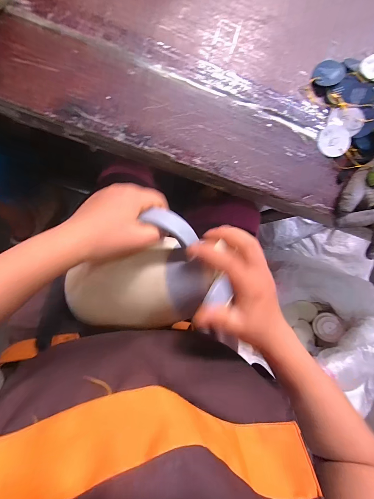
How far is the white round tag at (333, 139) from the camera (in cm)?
40.6
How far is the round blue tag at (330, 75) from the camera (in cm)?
40.1
